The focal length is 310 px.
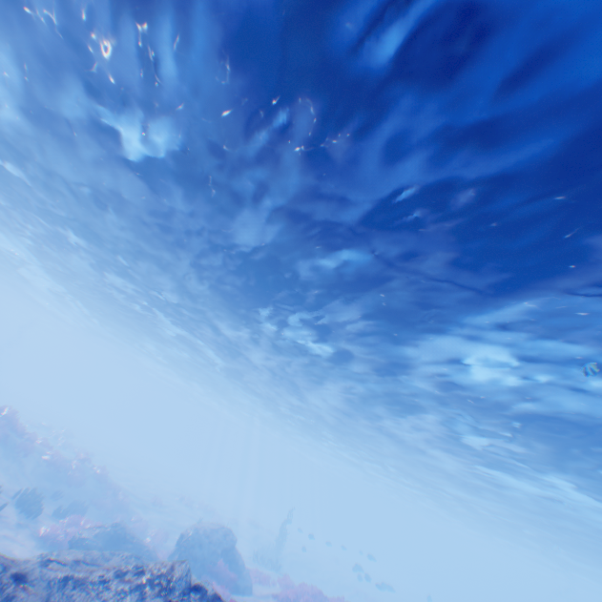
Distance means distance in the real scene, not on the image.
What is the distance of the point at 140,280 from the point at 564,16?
21.3m

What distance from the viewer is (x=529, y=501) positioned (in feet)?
79.3

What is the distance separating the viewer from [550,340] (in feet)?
30.0

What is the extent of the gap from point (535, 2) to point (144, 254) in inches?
665

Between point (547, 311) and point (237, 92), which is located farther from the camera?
point (547, 311)

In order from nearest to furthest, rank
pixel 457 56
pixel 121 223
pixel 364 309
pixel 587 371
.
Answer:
pixel 457 56 → pixel 587 371 → pixel 364 309 → pixel 121 223

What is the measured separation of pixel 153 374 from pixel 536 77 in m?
72.2

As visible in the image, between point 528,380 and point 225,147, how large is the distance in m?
13.0

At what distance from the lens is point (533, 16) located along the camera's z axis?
167 inches

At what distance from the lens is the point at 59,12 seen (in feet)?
23.4

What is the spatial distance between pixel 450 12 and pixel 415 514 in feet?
316

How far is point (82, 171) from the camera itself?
483 inches

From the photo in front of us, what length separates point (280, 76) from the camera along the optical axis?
6.27 metres

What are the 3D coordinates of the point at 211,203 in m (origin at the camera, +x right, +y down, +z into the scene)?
(-3.11, -3.37, 10.55)

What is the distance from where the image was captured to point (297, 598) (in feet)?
53.9

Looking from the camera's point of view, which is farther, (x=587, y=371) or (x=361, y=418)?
(x=361, y=418)

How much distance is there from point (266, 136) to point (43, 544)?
19.7 m

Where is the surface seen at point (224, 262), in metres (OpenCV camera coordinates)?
(-3.38, -1.70, 13.51)

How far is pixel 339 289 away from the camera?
1154 centimetres

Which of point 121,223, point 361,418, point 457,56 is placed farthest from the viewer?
point 361,418

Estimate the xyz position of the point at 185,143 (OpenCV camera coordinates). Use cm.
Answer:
(-334, -456, 881)

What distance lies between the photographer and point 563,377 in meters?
10.3

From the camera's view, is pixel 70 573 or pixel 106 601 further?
pixel 70 573
